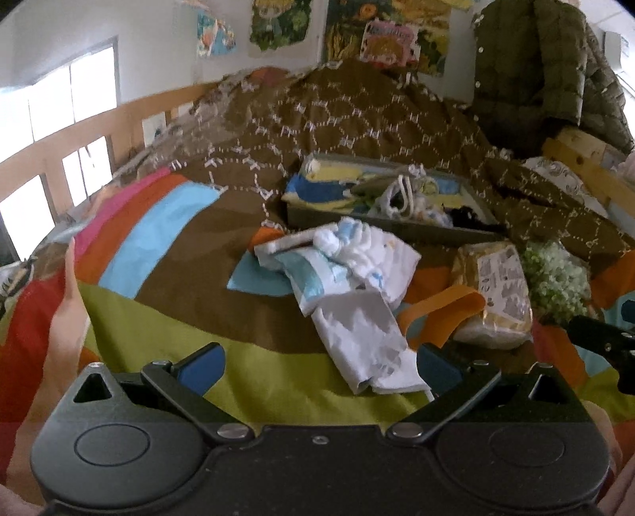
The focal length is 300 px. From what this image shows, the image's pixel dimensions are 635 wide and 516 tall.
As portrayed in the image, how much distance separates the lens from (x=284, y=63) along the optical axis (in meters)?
1.04

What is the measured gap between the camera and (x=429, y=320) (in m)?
0.31

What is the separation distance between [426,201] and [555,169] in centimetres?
49.8

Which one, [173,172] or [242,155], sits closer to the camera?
[173,172]

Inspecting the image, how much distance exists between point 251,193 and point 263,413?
1.050 ft

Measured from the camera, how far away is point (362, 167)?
0.63m

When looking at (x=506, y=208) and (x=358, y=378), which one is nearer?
(x=358, y=378)

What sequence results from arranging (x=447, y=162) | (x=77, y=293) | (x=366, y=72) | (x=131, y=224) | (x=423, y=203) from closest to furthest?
(x=77, y=293) → (x=131, y=224) → (x=423, y=203) → (x=447, y=162) → (x=366, y=72)

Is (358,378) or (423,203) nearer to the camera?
(358,378)

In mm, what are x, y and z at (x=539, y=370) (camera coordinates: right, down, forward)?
(74, 32, 77)

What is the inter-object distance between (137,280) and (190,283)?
0.05 m

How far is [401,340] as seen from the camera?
10.60 inches

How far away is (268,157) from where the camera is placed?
0.52 m

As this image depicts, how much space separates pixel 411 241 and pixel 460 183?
0.982 ft

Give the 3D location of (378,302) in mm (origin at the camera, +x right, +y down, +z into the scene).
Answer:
(51, 24, 263)

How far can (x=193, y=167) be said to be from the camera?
391mm

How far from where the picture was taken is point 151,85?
1080 mm

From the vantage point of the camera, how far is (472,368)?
9.3cm

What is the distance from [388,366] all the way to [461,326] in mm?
110

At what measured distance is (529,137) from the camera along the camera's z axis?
0.70 m

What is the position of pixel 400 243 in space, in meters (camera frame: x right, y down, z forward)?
(0.104, -0.041, 0.385)

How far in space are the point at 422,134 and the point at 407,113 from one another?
73mm

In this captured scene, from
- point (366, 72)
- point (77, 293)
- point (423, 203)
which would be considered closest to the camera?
point (77, 293)
